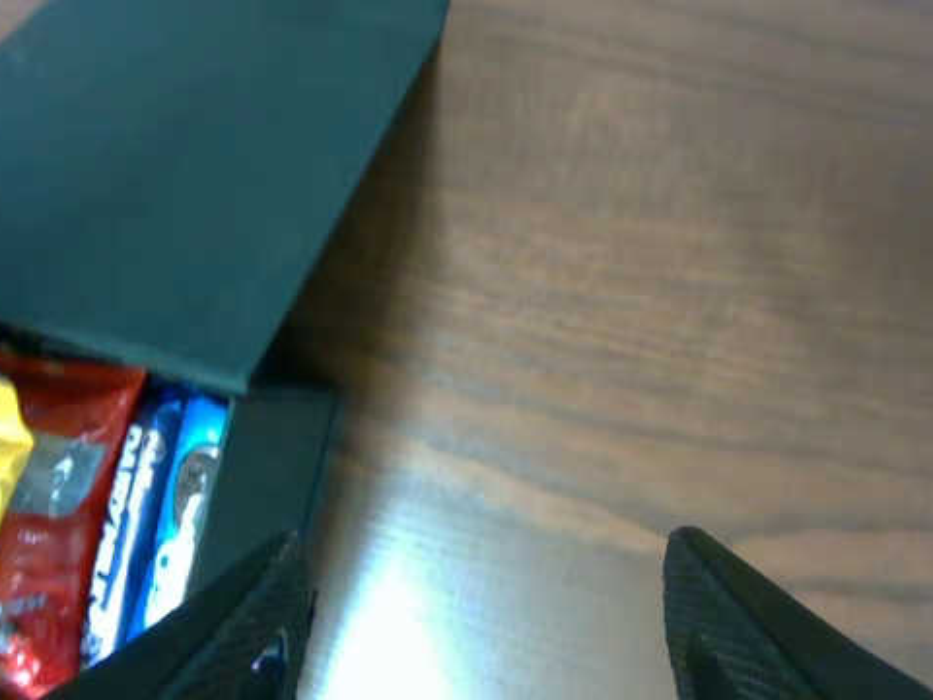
Sliding the lid at (105, 203) over to the red packet at (24, 619) would move it in the image in this vertical direction: down.
Keeping the gripper fixed, to line up with it the red packet at (24, 619) would have to be pushed in this view to the right.
Centring the lid at (105, 203) horizontally in the photo means moving it to the right.
